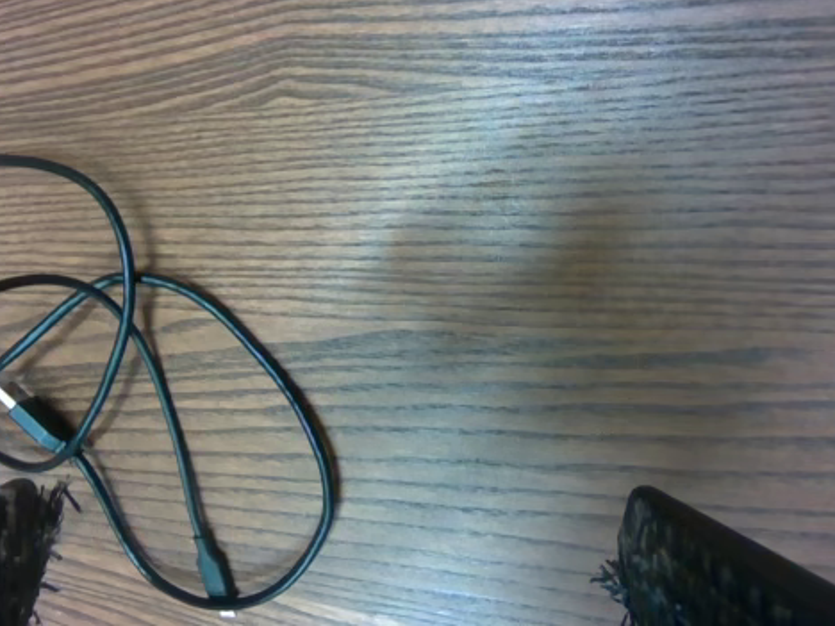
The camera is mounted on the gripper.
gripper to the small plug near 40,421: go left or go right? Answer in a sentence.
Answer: To bring the tool in line with the small plug near 40,421, nudge it left.
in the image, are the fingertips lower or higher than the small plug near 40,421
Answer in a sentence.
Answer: The fingertips are lower in the image.
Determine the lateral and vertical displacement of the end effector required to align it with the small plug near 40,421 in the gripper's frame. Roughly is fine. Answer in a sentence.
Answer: The sideways and vertical offset from the gripper's axis to the small plug near 40,421 is 5 in to the left and 3 in down.
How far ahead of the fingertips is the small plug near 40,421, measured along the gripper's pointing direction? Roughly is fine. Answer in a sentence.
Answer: Projected onto the approach axis, the distance from the fingertips to the small plug near 40,421 comes to 6 in.
